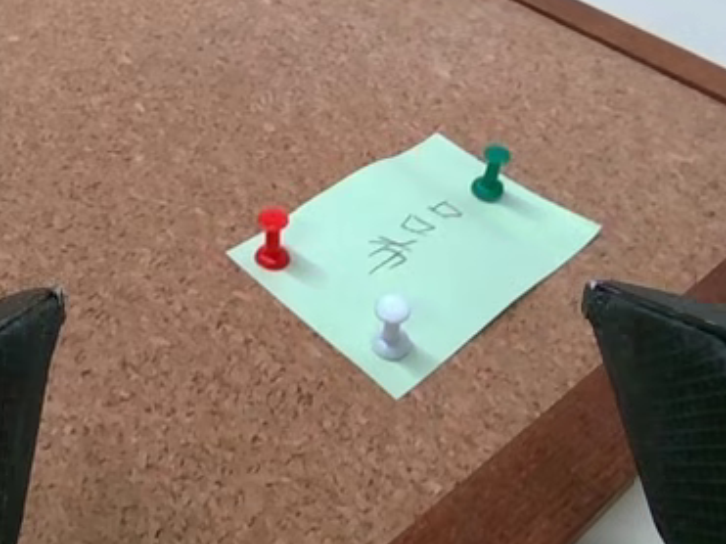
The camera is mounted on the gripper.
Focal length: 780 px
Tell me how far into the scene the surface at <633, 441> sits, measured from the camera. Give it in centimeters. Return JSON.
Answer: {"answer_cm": 10.1}
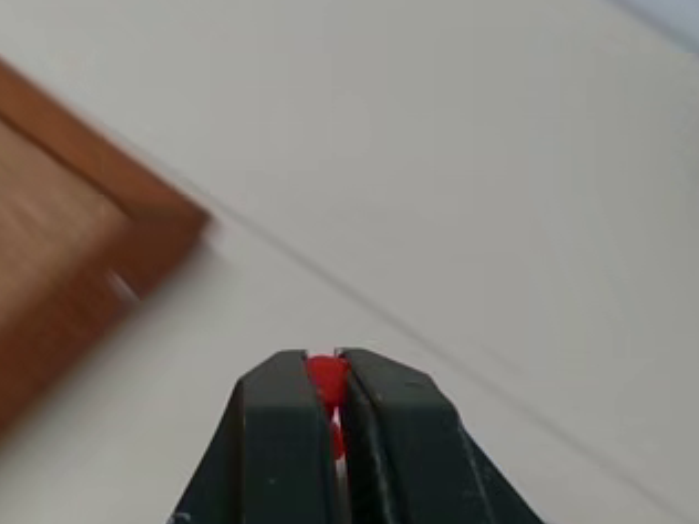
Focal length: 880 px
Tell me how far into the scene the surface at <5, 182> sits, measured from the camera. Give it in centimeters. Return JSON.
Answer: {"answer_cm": 22.4}
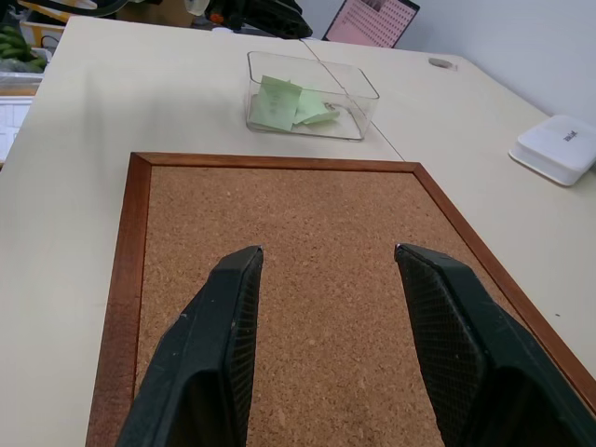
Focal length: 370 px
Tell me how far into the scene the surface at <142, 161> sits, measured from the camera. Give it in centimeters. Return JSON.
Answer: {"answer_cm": 30.8}
